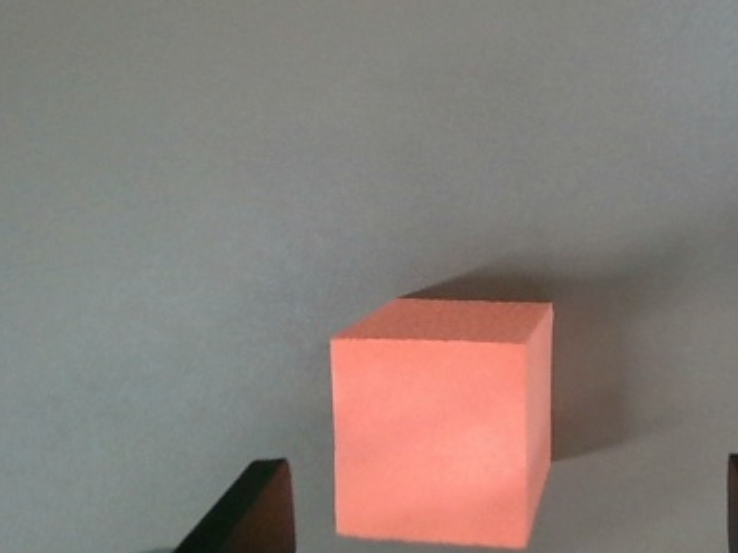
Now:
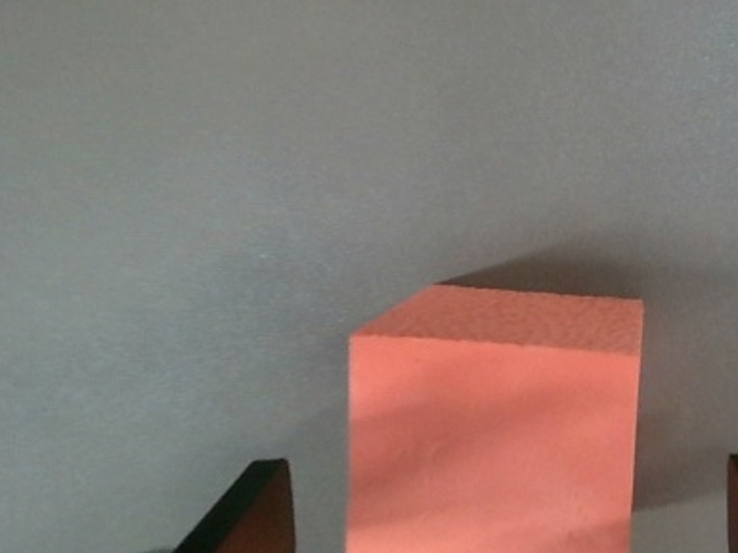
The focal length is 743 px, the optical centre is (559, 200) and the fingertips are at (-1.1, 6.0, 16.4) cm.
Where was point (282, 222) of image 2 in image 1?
[282, 257]
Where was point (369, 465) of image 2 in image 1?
[349, 435]
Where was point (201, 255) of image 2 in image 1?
[222, 284]
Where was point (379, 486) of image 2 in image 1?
[357, 450]
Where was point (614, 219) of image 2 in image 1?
[528, 242]
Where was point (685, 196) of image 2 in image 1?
[581, 222]
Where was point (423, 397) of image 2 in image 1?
[380, 379]
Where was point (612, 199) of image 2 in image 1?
[527, 228]
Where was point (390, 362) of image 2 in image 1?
[359, 358]
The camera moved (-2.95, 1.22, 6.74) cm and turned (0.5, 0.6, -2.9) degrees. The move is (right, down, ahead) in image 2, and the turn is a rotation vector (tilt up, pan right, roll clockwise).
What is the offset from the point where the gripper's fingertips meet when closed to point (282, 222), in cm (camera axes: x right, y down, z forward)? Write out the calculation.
Match in image 1: (282, 257)
Lens distortion: small
With the camera's turn undone = (282, 257) rotated by (-0.5, -0.6, 2.9) degrees = (270, 249)
Disparity in y = 249 - 222 = 27 px
Pixels from centre = 249 - 200 = 49 px
Depth = (focal length · move down - pixels from centre · move ahead) / disparity = (743 · 1.22 - 49 · 6.74) / 27 = (906.46 - 330.26) / 27 = 576.2 / 27 = 21.3 cm
Right of the camera = (x - centre x) · depth / focal length = (282 - 559) · 21.3 / 743 = -7.9 cm
Down from the camera = (y - centre y) · depth / focal length = (222 - 200) · 21.3 / 743 = 0.6 cm
Offset = (right, down, depth) - fingertips = (-7.9, 0.6, 21.3) - (-1.1, 6.0, 16.4) = (-6.8, -5.4, 4.9) cm
Between the fingers? no
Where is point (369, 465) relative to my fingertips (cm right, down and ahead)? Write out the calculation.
Match in image 1: (349, 435)
Lens distortion: small
With the camera's turn undone = (349, 435) rotated by (-0.5, -0.6, 2.9) degrees = (328, 432)
Disparity in x = 328 - 369 = -41 px
Pixels from centre = 328 - 559 = -231 px
Depth = (focal length · move right - pixels from centre · move ahead) / disparity = (743 · (-2.95) - (-231) · 6.74) / (-41) = (-2191.85 - (-1556.94)) / (-41) = -634.91 / (-41) = 15.5 cm
Right of the camera = (x - centre x) · depth / focal length = (369 - 559) · 15.5 / 743 = -4.0 cm
Down from the camera = (y - centre y) · depth / focal length = (465 - 200) · 15.5 / 743 = 5.5 cm
Offset = (right, down, depth) - fingertips = (-4.0, 5.5, 15.5) - (-1.1, 6.0, 16.4) = (-2.9, -0.5, -0.9) cm
Between the fingers? maybe
